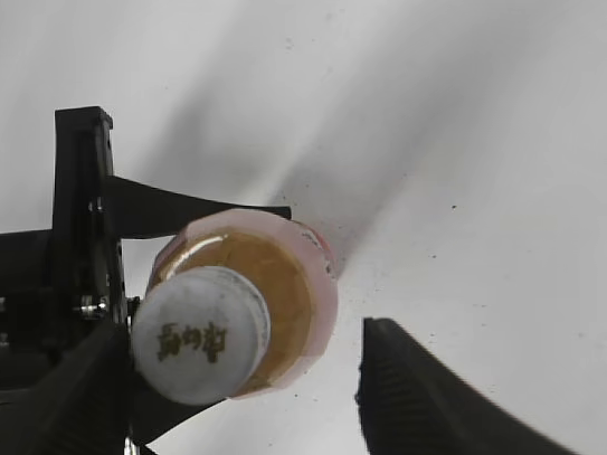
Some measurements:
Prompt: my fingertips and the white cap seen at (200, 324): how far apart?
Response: 14 millimeters

